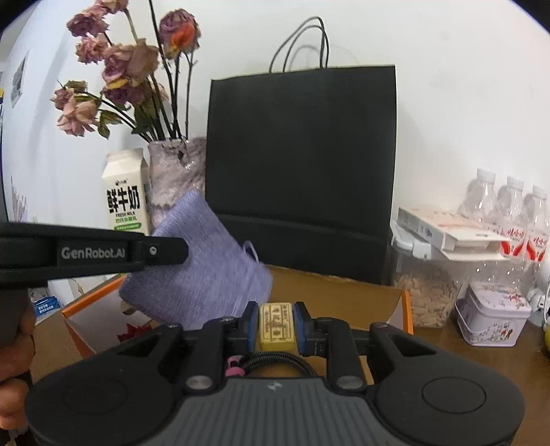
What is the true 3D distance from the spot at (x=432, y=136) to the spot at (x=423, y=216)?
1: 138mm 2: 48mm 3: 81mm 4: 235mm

1

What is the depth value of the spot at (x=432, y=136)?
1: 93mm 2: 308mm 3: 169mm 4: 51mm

2

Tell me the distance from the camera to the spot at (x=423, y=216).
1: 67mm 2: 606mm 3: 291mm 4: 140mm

3

